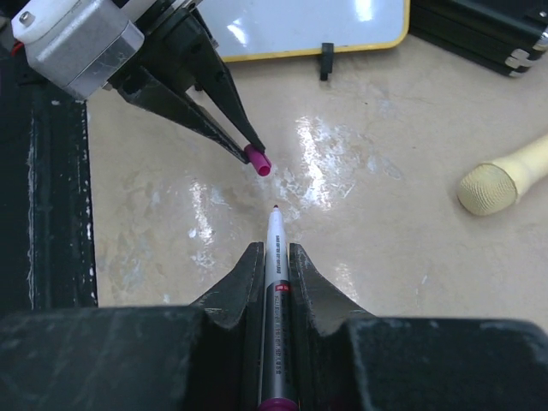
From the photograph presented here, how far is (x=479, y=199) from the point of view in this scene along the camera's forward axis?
305 millimetres

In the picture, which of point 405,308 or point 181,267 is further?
point 181,267

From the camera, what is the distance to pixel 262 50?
37.9 centimetres

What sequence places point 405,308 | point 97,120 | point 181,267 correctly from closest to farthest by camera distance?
point 405,308 → point 181,267 → point 97,120

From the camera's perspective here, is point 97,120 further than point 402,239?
Yes

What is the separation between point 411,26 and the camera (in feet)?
1.288

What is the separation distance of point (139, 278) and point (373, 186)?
0.854 feet

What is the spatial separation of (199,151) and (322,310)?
33.2 centimetres

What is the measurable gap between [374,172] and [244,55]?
198 mm

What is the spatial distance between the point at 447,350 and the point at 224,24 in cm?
41.2

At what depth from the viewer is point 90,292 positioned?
1.116ft

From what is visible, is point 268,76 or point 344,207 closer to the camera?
point 344,207

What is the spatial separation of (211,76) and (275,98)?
182 millimetres

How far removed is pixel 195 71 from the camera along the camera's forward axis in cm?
20.9

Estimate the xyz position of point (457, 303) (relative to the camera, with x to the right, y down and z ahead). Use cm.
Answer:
(16.7, 8.8, 31.5)

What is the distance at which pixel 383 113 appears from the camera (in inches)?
14.85

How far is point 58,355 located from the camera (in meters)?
0.031

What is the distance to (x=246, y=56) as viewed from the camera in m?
0.382

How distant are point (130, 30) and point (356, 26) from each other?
0.296m

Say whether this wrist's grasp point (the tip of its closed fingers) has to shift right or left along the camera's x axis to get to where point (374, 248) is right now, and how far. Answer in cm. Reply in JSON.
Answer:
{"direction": "right", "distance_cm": 9.5}

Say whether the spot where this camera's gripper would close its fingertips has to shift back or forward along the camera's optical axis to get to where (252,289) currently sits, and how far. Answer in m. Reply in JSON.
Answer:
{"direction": "back", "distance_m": 0.057}

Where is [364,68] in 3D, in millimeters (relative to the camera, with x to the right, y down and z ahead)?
(99, -168, 396)

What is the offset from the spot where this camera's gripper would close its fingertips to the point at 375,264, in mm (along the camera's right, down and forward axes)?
(95, 35, 182)

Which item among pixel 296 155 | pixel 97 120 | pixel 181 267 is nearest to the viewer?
pixel 181 267

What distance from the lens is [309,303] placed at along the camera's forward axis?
3.22 inches

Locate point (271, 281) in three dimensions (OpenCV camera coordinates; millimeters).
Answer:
(-4, 26, 123)

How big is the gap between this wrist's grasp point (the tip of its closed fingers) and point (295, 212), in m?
0.204
